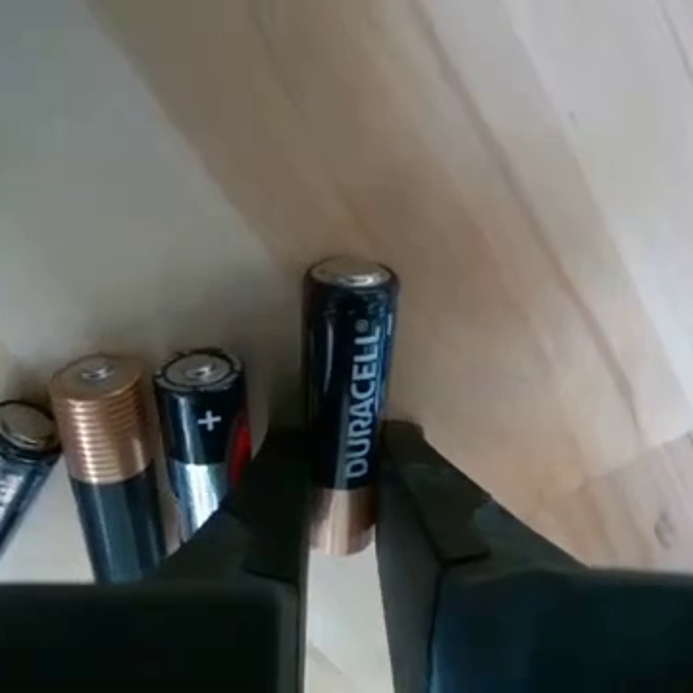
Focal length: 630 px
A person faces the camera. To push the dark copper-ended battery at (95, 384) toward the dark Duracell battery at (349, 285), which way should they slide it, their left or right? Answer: Left
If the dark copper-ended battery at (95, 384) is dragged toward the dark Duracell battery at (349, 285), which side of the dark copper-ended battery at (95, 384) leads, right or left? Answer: Right
